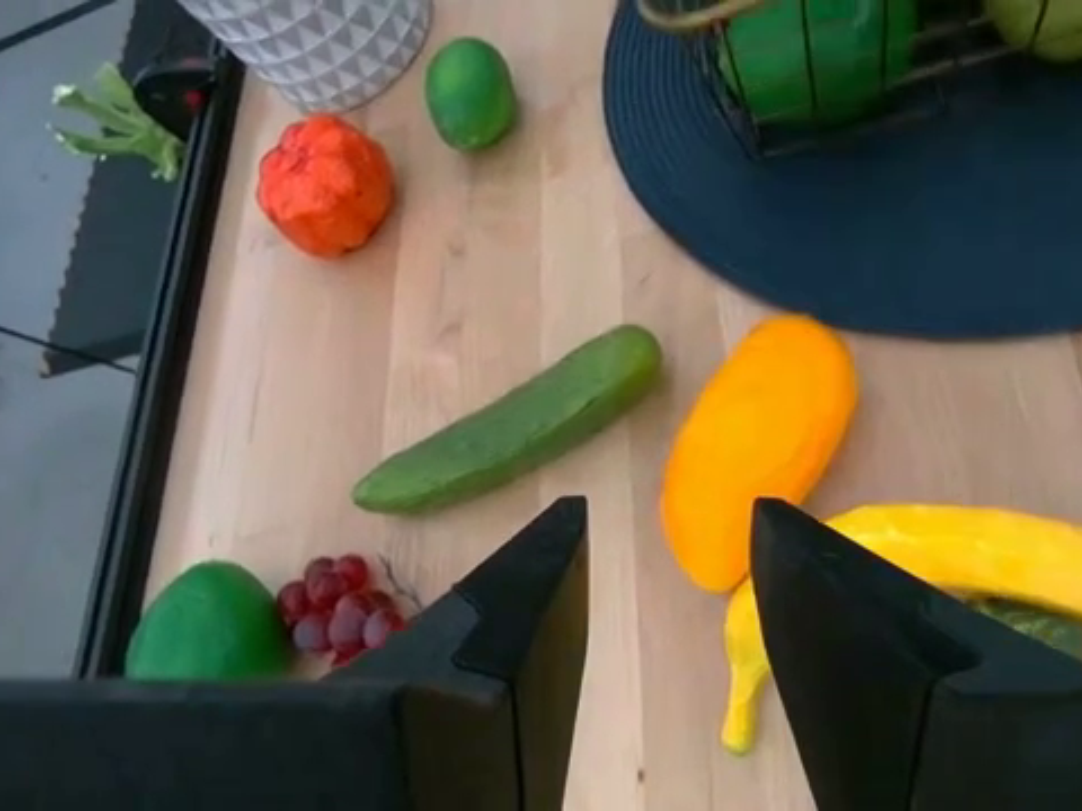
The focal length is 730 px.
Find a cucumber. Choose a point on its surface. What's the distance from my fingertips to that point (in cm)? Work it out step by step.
Where the fingertips would meet: at (675, 540), depth ≈ 11.0 cm
Cucumber: at (503, 440), depth ≈ 32.8 cm
Ahead = object depth − fingertip depth = 32.8 − 11.0 = 21.8 cm
Right of the fingertips ≈ -5.7 cm
Down from the fingertips ≈ -0.7 cm
Straight-line distance = √(ahead² + right² + down²) = √(21.8² + (-5.7)² + (-0.7)²) = 22.5 cm
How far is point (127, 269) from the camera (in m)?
1.913
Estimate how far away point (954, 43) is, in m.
0.344
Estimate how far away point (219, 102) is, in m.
0.529
